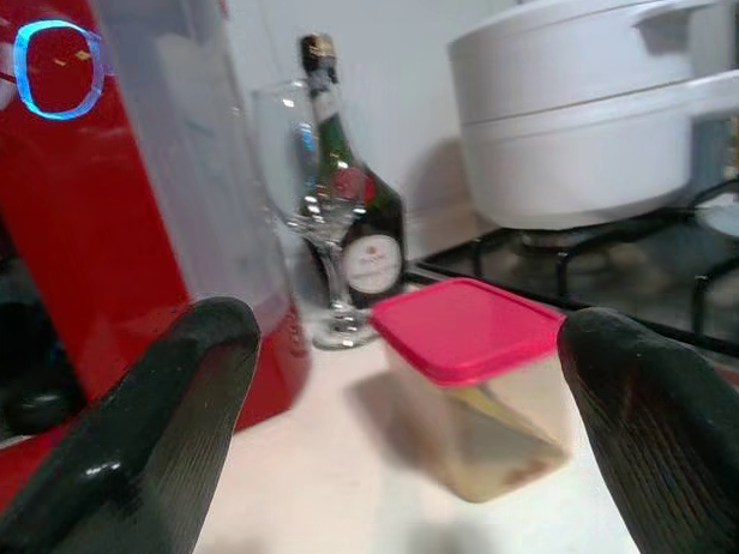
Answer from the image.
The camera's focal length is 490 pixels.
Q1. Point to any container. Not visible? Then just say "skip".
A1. (476, 383)

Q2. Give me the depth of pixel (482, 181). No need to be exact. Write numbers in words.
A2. Forty-two centimetres.

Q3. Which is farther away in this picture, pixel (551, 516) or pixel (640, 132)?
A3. Pixel (640, 132).

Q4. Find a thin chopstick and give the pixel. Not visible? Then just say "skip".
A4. skip

